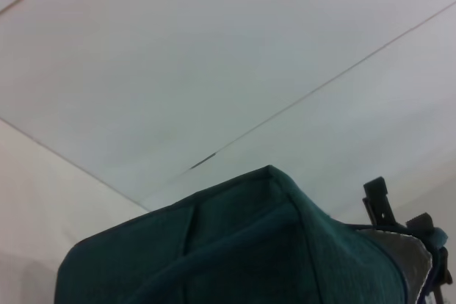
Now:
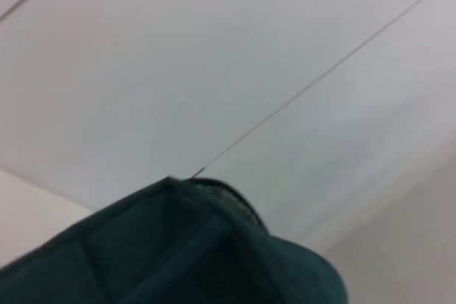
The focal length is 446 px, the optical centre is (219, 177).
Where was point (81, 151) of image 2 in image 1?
[95, 128]
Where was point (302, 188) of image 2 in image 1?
[305, 186]
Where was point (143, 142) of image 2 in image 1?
[155, 125]
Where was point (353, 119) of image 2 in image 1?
[362, 122]
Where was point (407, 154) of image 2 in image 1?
[412, 163]
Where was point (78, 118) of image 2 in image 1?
[96, 96]
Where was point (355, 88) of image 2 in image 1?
[367, 92]
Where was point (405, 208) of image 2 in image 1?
[405, 217]
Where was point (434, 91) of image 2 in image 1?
[444, 102]
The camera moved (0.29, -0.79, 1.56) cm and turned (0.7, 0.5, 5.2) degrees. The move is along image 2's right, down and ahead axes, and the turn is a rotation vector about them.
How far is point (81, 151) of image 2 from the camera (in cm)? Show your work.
In image 1: (95, 128)
Lens distortion: small
With the camera's turn undone = (95, 128) rotated by (-0.7, -0.5, -5.2) degrees = (87, 145)
Disparity in x = 87 - 81 = 6 px, too small to triangulate
Depth by eye ≈ 50.6 cm
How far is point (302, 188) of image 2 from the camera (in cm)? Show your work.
In image 1: (305, 186)
Lens distortion: small
With the camera's turn undone = (305, 186) rotated by (-0.7, -0.5, -5.2) degrees = (302, 184)
Disparity in y = 184 - 188 = -4 px, too small to triangulate
Depth by eye ≈ 99.0 cm
